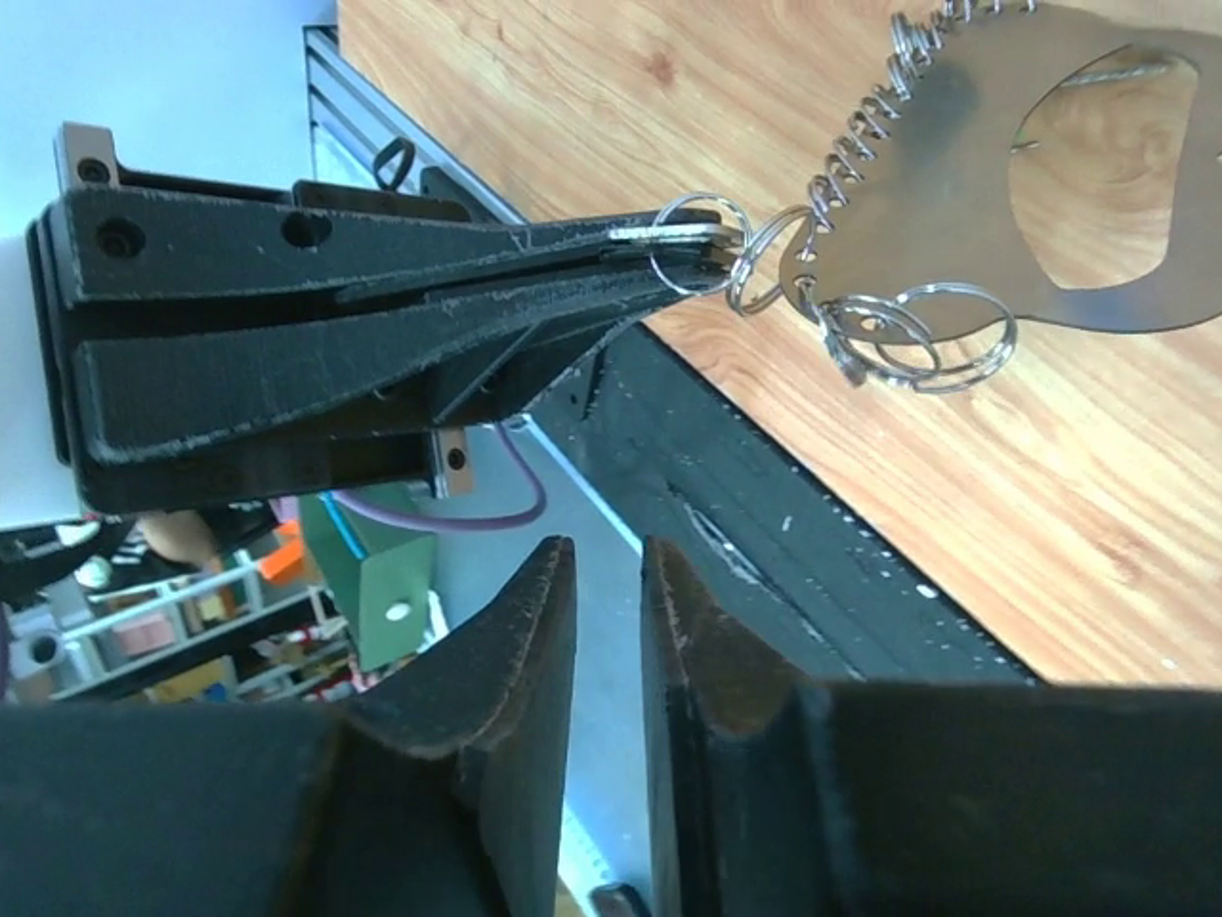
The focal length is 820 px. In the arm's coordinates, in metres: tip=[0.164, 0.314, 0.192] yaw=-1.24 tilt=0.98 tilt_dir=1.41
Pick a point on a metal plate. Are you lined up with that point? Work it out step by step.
Metal plate: at (934, 199)
Going straight down, the gripper lands at: (1071, 342)
Error right in the picture ≈ -0.046 m
Error up in the picture ≈ 0.037 m
Picture right, in the arm's axes = (cos(yaw), sin(yaw)) = (cos(-1.24), sin(-1.24)) = (0.325, -0.946)
Picture up, in the arm's axes = (-sin(yaw), cos(yaw)) = (0.946, 0.325)
Move = error right · picture right + error up · picture up = -0.046 · (0.325, -0.946) + 0.037 · (0.946, 0.325) = (0.020, 0.056) m
Goal = tip + move = (0.164, 0.314) + (0.020, 0.056) = (0.184, 0.370) m
Distance to move = √(0.020² + 0.056²) = 0.059 m
Lined up (within 0.02 m)? 0.059 ≥ 0.02, so no
